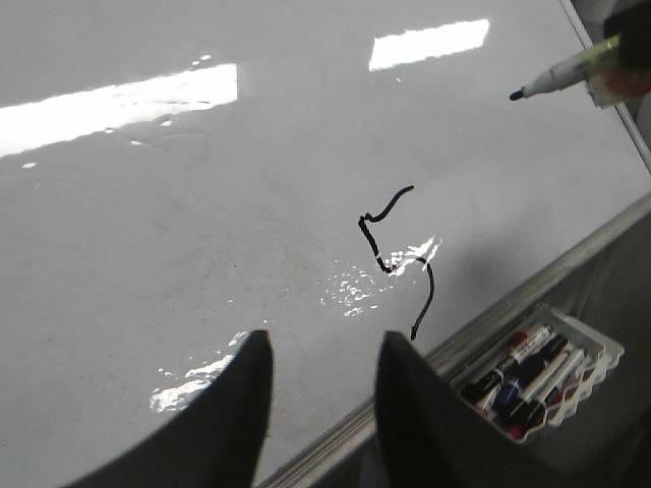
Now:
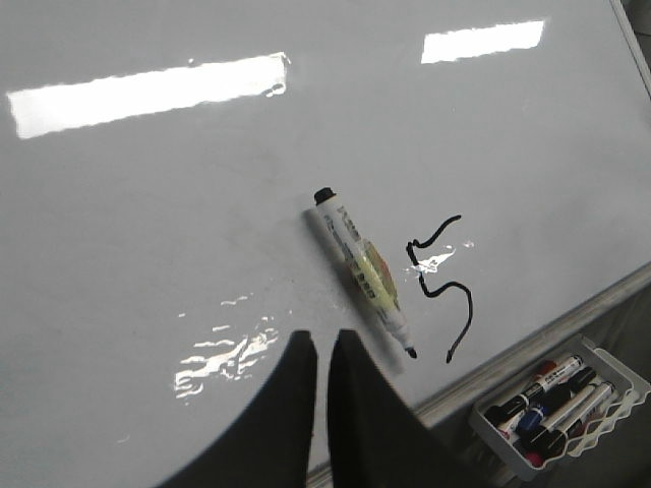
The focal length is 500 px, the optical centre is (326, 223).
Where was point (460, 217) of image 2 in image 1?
[412, 187]
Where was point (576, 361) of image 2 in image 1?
[546, 330]
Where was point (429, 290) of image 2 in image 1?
[386, 265]
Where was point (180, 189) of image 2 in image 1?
[93, 174]
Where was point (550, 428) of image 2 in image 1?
[528, 399]
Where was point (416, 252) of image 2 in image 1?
[369, 226]
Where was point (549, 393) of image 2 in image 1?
[523, 365]
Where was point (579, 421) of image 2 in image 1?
[555, 389]
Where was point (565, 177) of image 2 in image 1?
[516, 140]
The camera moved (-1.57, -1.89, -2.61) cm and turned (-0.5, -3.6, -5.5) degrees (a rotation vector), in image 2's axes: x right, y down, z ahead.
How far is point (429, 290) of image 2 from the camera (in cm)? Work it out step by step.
Same point in image 1: (386, 265)
Lens distortion: small
Corrected for the turn = (386, 265) rotated by (0.5, 3.6, 5.5) degrees = (414, 268)
Shift in y = 268 - 290 = -22 px
Pixels from centre = 268 - 223 = 45 px
Depth = (focal length × move down - pixels from centre × move ahead) / shift = (500 × (-1.89) - 45 × (-2.61)) / (-22) = (-945 - (-117.45)) / (-22) = -827.55 / (-22) = 37.6 cm
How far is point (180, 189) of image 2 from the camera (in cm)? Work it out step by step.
Same point in image 1: (93, 174)
Lens distortion: small
Corrected for the turn = (93, 174) rotated by (0.5, 3.6, 5.5) degrees = (136, 151)
Shift in x = 136 - 180 = -44 px
Pixels from centre = 136 - 326 = -190 px
Depth = (focal length × move right - pixels from centre × move ahead) / shift = (500 × (-1.57) - (-190) × (-2.61)) / (-44) = (-785 - 495.9) / (-44) = -1280.9 / (-44) = 29.1 cm
